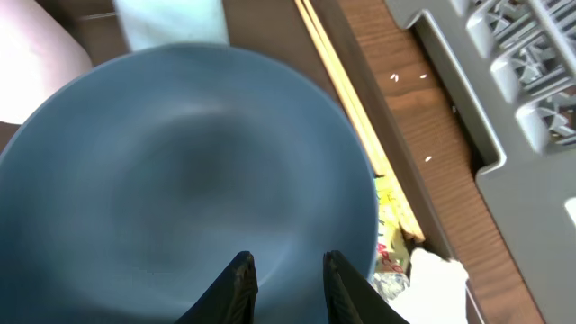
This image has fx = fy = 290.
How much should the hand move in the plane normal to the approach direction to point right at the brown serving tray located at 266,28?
left 2.0 cm, then up 6.6 cm
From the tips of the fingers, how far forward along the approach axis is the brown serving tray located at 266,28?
20.7 cm
